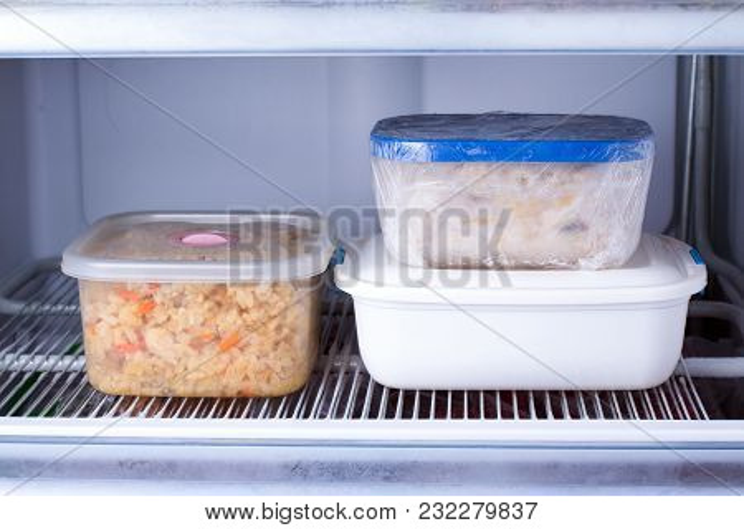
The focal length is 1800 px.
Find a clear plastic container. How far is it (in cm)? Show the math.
Position in the image: (513, 189)
Endpoints: (377, 189), (645, 189)
Size in the image = 645 - 377 = 268 px
Real size ≈ 16.6 cm
Distance from the camera = focal length * real size / size in the image = 1800 * 16.6 / 268 = 111.5 cm
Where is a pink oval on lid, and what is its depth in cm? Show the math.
Position in the image: (205, 238)
Endpoints: (181, 240), (228, 238)
Size in the image = sqrt((228 - 181)^2 + (240 - 238)^2) = 47 px
Real size ≈ 3.2 cm
Distance from the camera = focal length * real size / size in the image = 1800 * 3.2 / 47 = 122.6 cm
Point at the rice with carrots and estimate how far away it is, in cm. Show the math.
Position in the image: (200, 338)
Endpoints: (85, 338), (316, 336)
Size in the image = sqrt((316 - 85)^2 + (338 - 336)^2) = 231 px
Real size ≈ 14.8 cm
Distance from the camera = focal length * real size / size in the image = 1800 * 14.8 / 231 = 115.3 cm
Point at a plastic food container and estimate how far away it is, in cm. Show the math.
Position in the image: (524, 321)
Endpoints: (359, 324), (683, 318)
Size in the image = sqrt((683 - 359)^2 + (324 - 318)^2) = 324 px
Real size ≈ 20.3 cm
Distance from the camera = focal length * real size / size in the image = 1800 * 20.3 / 324 = 112.8 cm
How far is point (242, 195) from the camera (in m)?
1.397
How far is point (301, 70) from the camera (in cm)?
136.9
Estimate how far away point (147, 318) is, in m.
1.145
